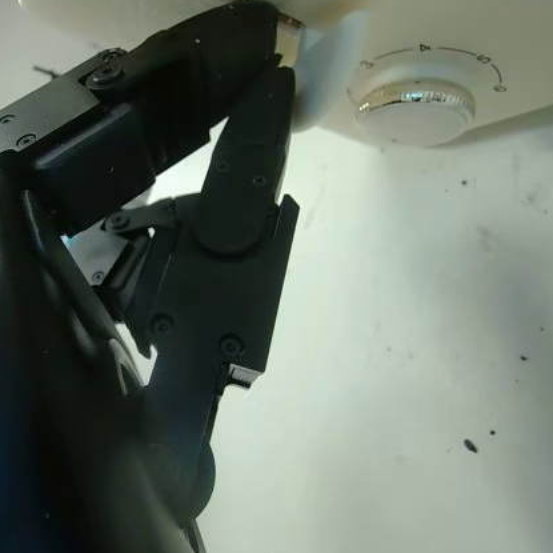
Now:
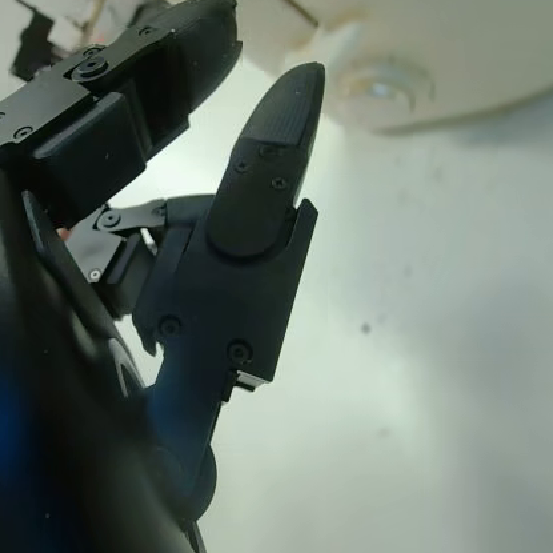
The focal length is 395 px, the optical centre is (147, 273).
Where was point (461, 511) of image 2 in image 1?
out of view
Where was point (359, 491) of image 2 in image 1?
out of view
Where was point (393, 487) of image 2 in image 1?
out of view
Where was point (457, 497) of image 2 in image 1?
out of view
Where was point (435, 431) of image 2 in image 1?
out of view
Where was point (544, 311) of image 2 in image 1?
out of view
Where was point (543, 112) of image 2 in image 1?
out of view
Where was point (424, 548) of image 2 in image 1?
out of view
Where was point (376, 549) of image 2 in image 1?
out of view
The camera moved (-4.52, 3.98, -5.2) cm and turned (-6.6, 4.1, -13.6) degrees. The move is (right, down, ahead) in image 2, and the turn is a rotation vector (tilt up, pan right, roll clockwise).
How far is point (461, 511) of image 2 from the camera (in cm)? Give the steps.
In image 1: out of view, so can't triangulate
Depth ≈ 11.7 cm
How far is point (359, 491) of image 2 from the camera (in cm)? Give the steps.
In image 1: out of view, so can't triangulate
Depth ≈ 14.7 cm
